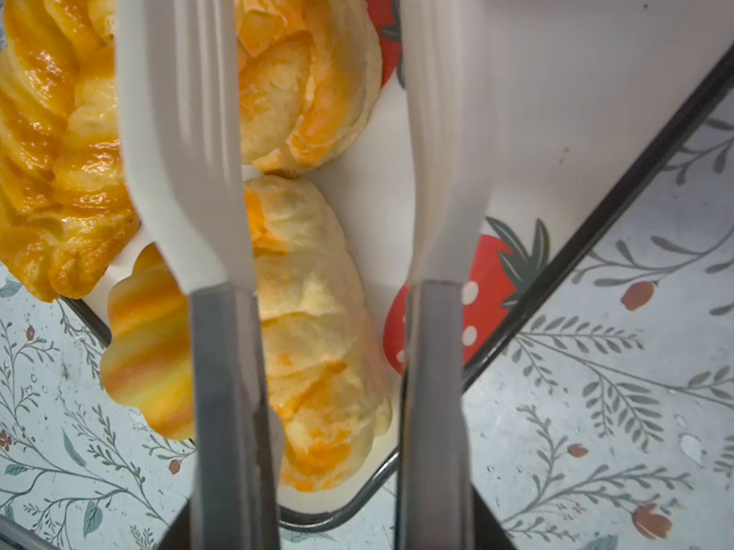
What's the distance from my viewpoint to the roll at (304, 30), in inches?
about 5.2 inches
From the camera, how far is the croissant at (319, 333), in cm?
about 15.6 centimeters
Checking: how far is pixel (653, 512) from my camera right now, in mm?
about 175 millimeters
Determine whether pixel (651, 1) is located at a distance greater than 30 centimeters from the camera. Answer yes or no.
no
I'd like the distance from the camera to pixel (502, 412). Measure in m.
about 0.185 meters
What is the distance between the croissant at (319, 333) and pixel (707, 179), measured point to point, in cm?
about 13.4 centimeters
